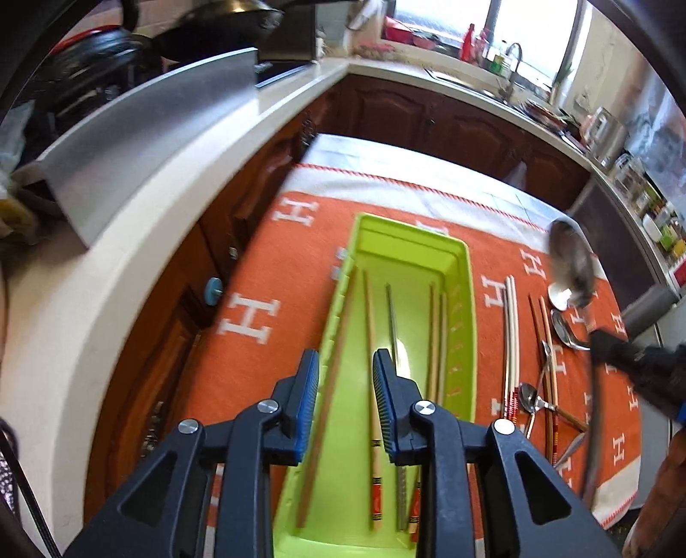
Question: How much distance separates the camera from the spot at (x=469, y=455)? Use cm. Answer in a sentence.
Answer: The estimated depth of the spot at (x=469, y=455) from the camera is 6.2 centimeters.

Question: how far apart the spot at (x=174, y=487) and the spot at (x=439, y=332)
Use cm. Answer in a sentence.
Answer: From the spot at (x=174, y=487) to the spot at (x=439, y=332) it is 23.9 centimeters.

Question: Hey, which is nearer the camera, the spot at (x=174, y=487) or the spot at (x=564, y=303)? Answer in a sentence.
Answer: Looking at the spot at (x=174, y=487) and the spot at (x=564, y=303), what sits nearer the lens is the spot at (x=174, y=487).

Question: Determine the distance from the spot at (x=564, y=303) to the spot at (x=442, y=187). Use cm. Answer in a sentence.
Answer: The segment joining the spot at (x=564, y=303) and the spot at (x=442, y=187) has a length of 26.8 centimeters.

